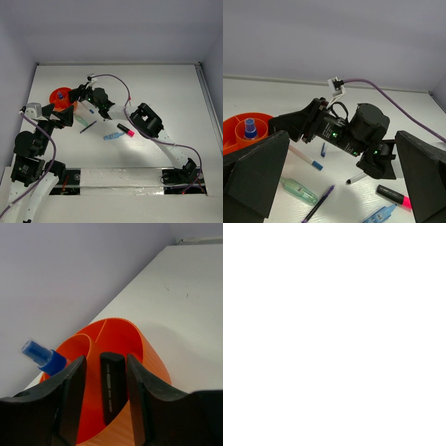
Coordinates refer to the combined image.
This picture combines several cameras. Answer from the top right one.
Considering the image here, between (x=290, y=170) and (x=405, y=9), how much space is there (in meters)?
0.681

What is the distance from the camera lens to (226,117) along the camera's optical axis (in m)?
0.540

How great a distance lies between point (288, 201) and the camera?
414 mm

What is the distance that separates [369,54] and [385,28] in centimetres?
11.9

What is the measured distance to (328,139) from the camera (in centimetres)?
38.4

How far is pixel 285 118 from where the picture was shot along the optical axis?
38.7cm

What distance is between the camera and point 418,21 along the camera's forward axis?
2.313ft

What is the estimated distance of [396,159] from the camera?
34.2cm

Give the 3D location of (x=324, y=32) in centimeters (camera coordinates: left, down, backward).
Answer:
(3.7, -28.5, -66.5)

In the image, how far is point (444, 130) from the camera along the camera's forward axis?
76.1 centimetres

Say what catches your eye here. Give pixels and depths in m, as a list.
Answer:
- green marker (297,191): 0.423 m
- blue marker (382,215): 0.424 m
- purple pen (319,203): 0.420 m
- pink-capped black highlighter (393,195): 0.466 m
- blue-capped white pen (305,157): 0.499 m
- black-tipped white pen (359,176): 0.496 m

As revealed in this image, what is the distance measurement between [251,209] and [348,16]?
0.675 meters

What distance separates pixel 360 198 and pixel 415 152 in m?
0.403

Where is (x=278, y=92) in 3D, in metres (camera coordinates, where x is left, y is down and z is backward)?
(0.200, -0.067, -0.670)

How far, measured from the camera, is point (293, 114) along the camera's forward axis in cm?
37.7

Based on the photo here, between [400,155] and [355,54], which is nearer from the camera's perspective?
[400,155]

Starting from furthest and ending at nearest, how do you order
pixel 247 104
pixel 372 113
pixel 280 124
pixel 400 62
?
pixel 400 62 → pixel 247 104 → pixel 280 124 → pixel 372 113

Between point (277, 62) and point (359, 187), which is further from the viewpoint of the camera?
point (277, 62)
